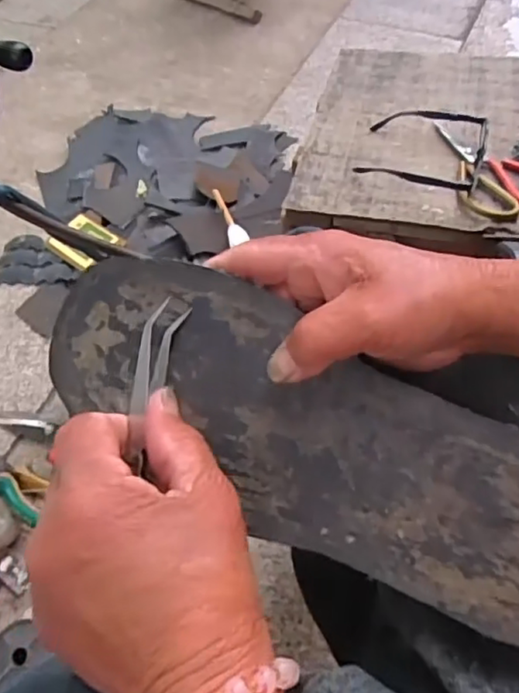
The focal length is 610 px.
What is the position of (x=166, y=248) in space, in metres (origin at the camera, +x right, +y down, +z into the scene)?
(-0.141, -0.150, 0.913)

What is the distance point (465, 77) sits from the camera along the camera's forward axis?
0.778 m

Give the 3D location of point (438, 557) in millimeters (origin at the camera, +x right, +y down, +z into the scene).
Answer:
(80, 90, 290)

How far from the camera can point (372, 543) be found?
0.294 metres

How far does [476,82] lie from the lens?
0.765 meters

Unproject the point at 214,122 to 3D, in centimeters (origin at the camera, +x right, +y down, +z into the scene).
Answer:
(-8.7, -42.9, 111.6)

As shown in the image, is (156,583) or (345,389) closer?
(156,583)

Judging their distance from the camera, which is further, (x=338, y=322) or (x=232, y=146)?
(x=232, y=146)

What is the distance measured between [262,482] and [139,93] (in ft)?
3.510

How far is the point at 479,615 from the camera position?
0.938 feet

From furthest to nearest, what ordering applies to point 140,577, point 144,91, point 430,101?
point 144,91 > point 430,101 > point 140,577

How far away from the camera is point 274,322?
30.3 cm

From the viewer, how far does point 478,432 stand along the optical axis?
0.289 meters

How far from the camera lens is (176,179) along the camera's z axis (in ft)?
3.241

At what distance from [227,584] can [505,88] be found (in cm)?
74.7

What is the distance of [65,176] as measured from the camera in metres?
1.029

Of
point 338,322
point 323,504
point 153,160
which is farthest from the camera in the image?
point 153,160

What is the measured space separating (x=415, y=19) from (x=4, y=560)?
1.222 m

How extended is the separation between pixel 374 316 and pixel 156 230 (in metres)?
0.728

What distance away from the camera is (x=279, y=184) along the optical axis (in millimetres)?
1000

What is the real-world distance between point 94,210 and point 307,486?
0.819 m

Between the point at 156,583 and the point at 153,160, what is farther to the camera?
the point at 153,160

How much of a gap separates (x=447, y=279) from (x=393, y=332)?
1.46 inches
